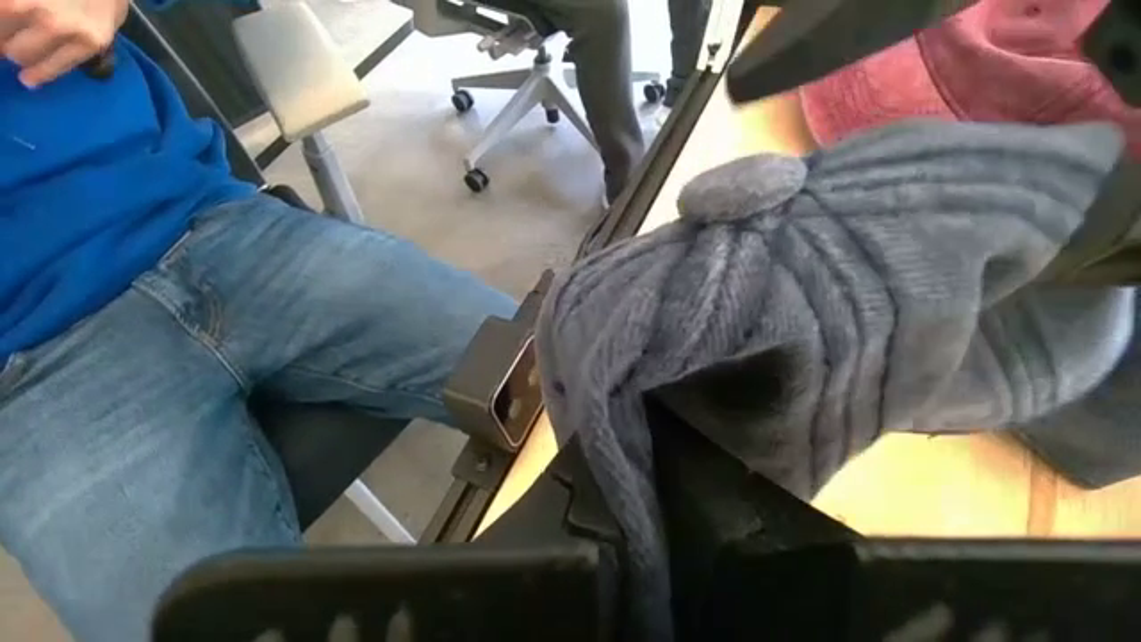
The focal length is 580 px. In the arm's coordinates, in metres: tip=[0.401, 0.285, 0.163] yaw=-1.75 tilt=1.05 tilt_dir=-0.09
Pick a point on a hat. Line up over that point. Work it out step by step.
Hat: at (992, 68)
Going straight down, the gripper lands at: (631, 419)
Error right in the picture ≈ 0.213 m
Error up in the picture ≈ 0.265 m
Picture right, in the arm's axes = (cos(yaw), sin(yaw)) = (cos(-1.75), sin(-1.75)) = (-0.178, -0.984)
Picture up, in the arm's axes = (-sin(yaw), cos(yaw)) = (0.984, -0.178)
Move = error right × picture right + error up × picture up = 0.213 × (-0.178, -0.984) + 0.265 × (0.984, -0.178) = (0.223, -0.257) m
Goal = tip + move = (0.401, 0.285) + (0.223, -0.257) = (0.624, 0.028) m
Length of the move = √(0.223² + (-0.257)²) = 0.340 m
Lined up to begin with (within 0.02 m)? 0.340 ≥ 0.02, so no
